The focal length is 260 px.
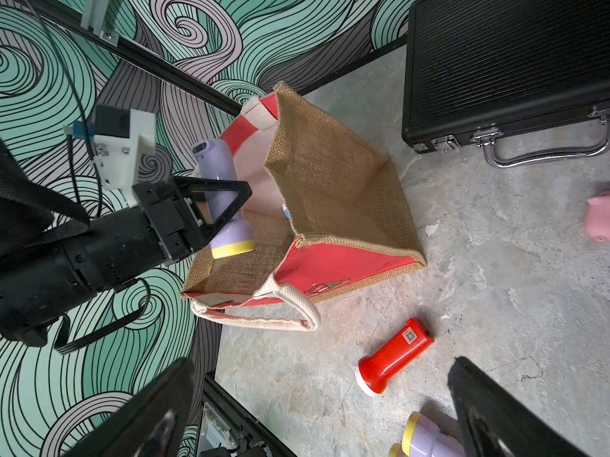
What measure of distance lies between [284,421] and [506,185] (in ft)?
1.72

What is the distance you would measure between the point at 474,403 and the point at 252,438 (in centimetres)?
60.7

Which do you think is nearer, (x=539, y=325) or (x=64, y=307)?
(x=64, y=307)

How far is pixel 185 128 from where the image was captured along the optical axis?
2.341 ft

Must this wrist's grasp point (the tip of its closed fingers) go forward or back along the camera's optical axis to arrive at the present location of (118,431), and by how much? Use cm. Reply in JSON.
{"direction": "back", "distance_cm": 2.8}

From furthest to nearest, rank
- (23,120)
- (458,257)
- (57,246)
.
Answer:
(23,120), (458,257), (57,246)

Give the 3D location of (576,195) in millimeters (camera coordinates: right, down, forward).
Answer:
(293, -33, 264)

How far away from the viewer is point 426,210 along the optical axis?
0.38 meters

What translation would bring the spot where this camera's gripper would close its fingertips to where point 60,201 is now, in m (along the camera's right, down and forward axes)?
(-0.192, -0.069, 0.109)

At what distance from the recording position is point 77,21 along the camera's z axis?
0.53 meters

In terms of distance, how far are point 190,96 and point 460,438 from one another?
0.87m

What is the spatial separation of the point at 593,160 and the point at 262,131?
0.38 metres

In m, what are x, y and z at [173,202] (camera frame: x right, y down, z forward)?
(-0.123, -0.023, 0.247)

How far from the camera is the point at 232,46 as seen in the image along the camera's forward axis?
1.920 feet

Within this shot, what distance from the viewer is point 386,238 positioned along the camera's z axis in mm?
318

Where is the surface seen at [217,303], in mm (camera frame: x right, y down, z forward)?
(-108, 87, 324)

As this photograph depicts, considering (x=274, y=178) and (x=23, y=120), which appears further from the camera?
(x=23, y=120)

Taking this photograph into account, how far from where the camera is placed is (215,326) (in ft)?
2.47

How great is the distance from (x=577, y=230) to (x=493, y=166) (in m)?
0.11

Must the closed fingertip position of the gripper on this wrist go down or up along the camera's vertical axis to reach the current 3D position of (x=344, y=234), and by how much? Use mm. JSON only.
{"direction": "up", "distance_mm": 45}

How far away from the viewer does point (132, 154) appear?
0.26 m

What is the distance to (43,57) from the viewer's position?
51.9cm

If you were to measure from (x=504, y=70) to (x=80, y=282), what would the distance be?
1.507ft

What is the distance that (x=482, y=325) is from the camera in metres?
0.30

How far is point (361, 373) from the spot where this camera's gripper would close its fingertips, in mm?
311

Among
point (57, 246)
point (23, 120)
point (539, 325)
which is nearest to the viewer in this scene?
point (57, 246)
